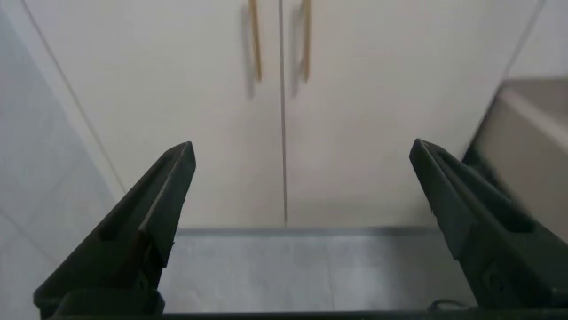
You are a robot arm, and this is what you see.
Point to any cupboard doors.
Answer: (355, 107)
Now find how far the spot at (295, 55) is from the spot at (163, 105). Measure in cm.
Answer: 28
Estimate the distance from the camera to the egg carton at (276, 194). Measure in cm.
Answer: Not in the image.
